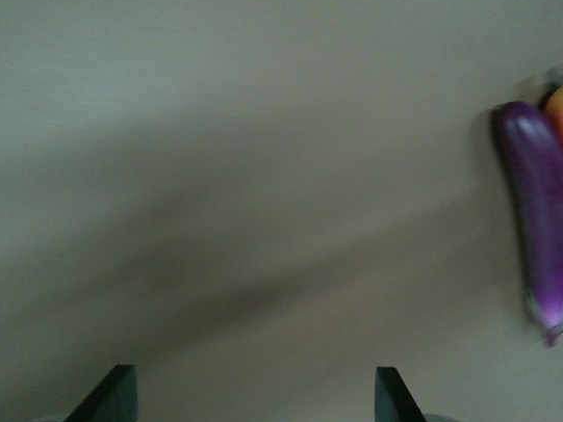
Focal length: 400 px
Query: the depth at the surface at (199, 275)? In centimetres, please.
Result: 27.1 centimetres.
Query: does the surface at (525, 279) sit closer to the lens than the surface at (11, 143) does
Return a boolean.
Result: False
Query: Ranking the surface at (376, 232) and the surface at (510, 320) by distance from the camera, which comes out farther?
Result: The surface at (510, 320).
